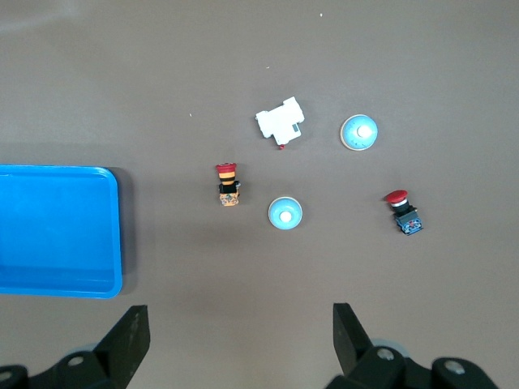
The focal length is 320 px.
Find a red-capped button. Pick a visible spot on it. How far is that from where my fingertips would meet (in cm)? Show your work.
Where the fingertips would meet: at (240, 309), depth ≈ 16.4 cm
Red-capped button: at (397, 196), depth ≈ 56.1 cm
Ahead = object depth − fingertip depth = 56.1 − 16.4 = 39.7 cm
Right of the fingertips ≈ 25.5 cm
Down from the fingertips ≈ -5.8 cm
Total distance = √(ahead² + right² + down²) = √(39.7² + 25.5² + (-5.8)²) = 47.5 cm
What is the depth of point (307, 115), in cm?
57.5
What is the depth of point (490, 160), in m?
0.564
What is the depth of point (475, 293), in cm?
60.2
